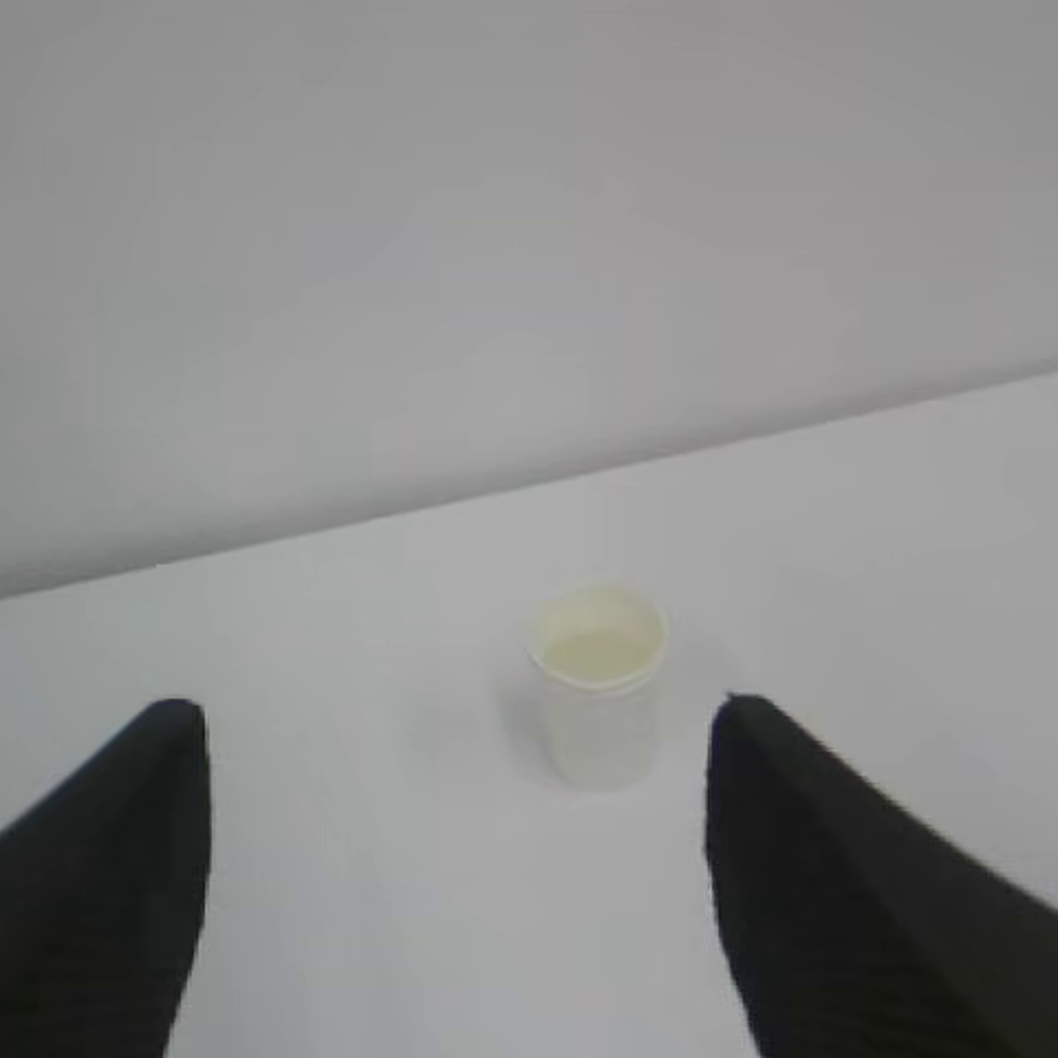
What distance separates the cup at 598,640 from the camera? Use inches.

20.5

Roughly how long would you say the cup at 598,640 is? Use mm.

98

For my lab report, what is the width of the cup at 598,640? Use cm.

5.1

